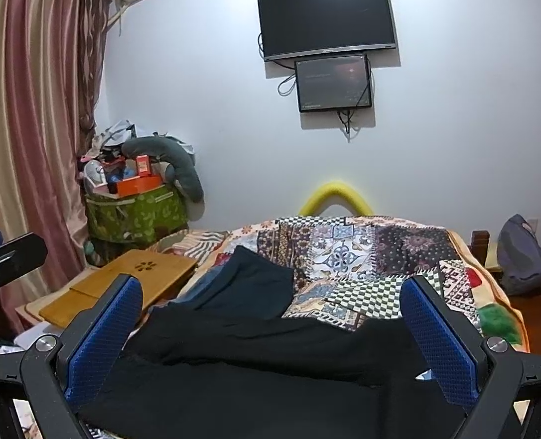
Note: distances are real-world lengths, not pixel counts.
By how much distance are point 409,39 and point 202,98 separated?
4.212 feet

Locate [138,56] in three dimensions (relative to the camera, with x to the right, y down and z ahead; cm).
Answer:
(-94.8, -114.3, 182.6)

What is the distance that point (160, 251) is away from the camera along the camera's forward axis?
4.138ft

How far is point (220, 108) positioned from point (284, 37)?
585 mm

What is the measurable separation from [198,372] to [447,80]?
1678 mm

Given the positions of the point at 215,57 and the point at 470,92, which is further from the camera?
the point at 215,57

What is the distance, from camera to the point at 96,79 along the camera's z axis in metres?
1.859

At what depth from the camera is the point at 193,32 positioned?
1.653 m

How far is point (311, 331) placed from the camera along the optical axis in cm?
51.1

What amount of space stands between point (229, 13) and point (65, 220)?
5.449 feet

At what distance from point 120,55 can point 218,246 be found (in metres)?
1.795

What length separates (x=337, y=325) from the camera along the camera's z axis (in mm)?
551

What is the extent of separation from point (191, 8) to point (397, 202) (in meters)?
1.773

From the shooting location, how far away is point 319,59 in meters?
1.435

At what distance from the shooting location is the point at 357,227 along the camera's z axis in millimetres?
980

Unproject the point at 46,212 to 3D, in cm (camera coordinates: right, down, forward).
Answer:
(-134.1, -1.1, 149.0)

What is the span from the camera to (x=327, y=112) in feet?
5.218

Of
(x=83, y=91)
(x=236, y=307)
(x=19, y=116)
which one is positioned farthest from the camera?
(x=83, y=91)

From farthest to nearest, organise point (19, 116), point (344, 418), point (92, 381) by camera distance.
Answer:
point (19, 116)
point (344, 418)
point (92, 381)

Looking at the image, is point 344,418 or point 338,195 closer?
point 344,418

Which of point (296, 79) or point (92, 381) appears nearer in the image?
point (92, 381)

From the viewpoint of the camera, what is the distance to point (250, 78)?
5.439ft

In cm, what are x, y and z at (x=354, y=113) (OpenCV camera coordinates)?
(45.5, -56.6, 154.8)
